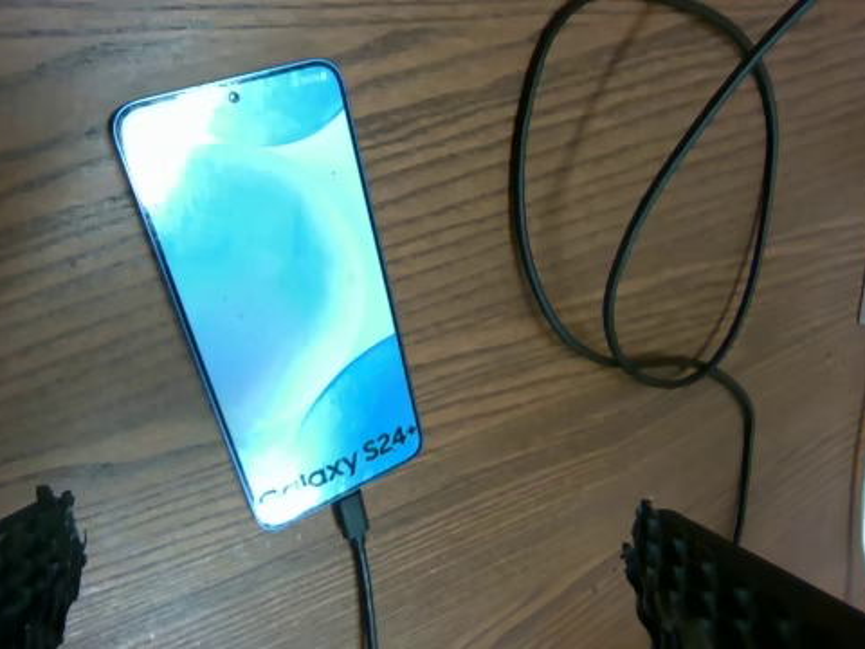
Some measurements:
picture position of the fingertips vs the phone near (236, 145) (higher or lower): Lower.
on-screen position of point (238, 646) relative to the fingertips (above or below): Below.
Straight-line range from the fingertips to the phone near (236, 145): 131 mm.
